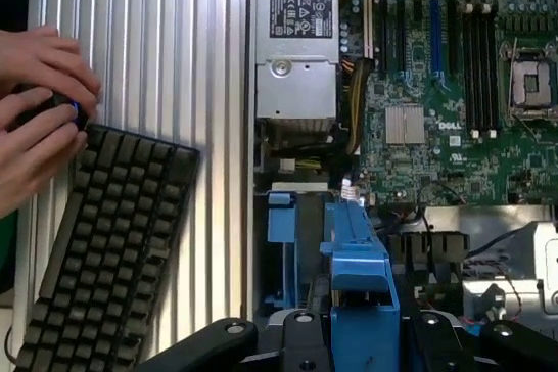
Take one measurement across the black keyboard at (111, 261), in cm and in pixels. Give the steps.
True size ≈ 12.1 cm
Edge pixels: (54, 244), (161, 277)
Size in pixels = sqrt((161 - 54)^2 + (277 - 244)^2) = 112 px
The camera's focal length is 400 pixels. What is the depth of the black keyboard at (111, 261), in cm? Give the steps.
Depth = focal length * true size / size in pixels = 400 * 12.1 / 112 = 43.2 cm
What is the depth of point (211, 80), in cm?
48.2
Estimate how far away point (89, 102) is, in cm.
45.4
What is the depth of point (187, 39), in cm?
48.6
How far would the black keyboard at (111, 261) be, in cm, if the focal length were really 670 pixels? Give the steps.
Depth = focal length * true size / size in pixels = 670 * 12.1 / 112 = 72.4 cm
